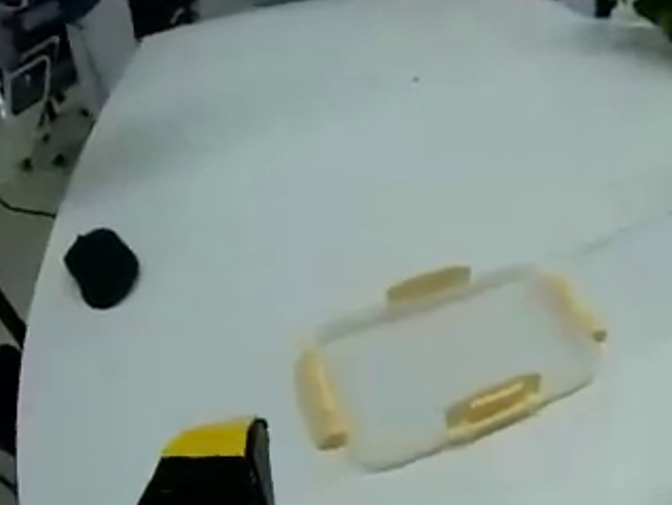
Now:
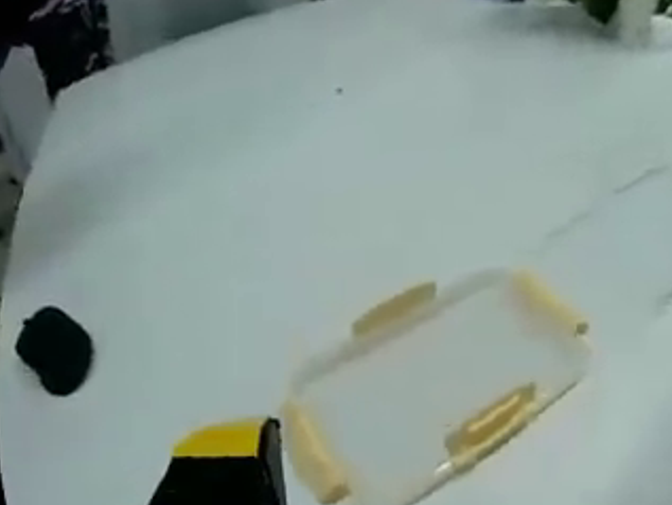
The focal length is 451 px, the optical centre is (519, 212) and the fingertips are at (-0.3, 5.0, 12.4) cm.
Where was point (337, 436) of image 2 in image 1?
[347, 390]
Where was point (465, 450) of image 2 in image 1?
[464, 425]
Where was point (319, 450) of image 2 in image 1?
[327, 399]
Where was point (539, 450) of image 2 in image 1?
[541, 439]
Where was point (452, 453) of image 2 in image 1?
[451, 424]
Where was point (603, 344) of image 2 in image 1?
[619, 353]
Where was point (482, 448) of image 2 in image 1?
[482, 426]
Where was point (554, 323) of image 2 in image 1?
[573, 326]
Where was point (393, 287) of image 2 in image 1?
[429, 265]
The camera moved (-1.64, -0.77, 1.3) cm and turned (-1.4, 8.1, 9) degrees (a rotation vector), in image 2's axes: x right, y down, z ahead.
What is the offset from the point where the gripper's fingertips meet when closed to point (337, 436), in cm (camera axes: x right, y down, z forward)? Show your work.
Match in image 1: (347, 390)
Lens distortion: too large to triangulate
Estimated depth ≈ 22.6 cm
Right of the camera ≈ -10.7 cm
Down from the camera ≈ 13.1 cm
From the fingertips = (right, down, depth) − fingertips = (-10.7, 13.1, 22.6) − (-0.3, 5.0, 12.4) = (-10.4, 8.1, 10.2) cm
If I closed now, would that point be between the fingertips? no
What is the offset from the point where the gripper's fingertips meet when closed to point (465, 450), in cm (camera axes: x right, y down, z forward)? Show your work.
Match in image 1: (464, 425)
Lens distortion: too large to triangulate
Estimated depth ≈ 21.7 cm
Right of the camera ≈ -2.9 cm
Down from the camera ≈ 12.8 cm
From the fingertips = (right, down, depth) − fingertips = (-2.9, 12.8, 21.7) − (-0.3, 5.0, 12.4) = (-2.6, 7.8, 9.3) cm
If I closed now, would that point be between the fingertips? no
